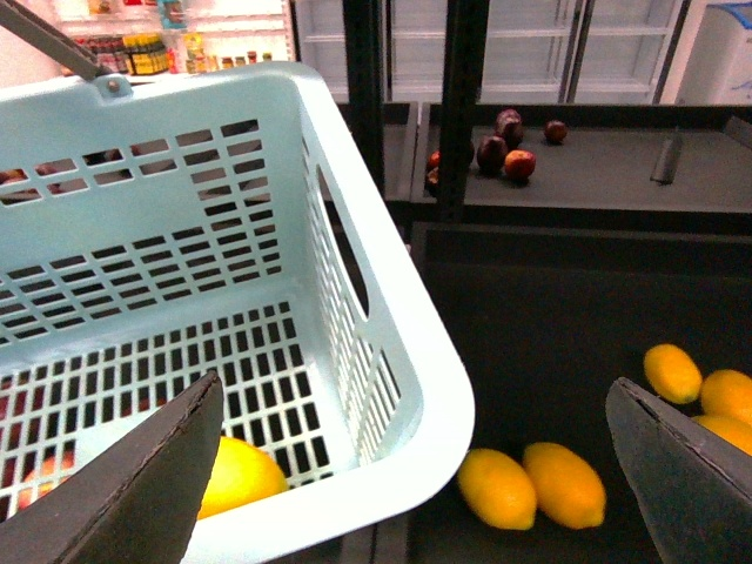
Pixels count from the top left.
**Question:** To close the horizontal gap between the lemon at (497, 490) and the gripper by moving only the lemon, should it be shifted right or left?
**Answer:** Left

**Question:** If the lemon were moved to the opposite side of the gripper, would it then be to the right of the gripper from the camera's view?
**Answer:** No

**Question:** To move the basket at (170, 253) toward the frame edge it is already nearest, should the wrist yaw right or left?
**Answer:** Right

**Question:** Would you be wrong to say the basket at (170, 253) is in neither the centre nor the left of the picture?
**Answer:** Yes

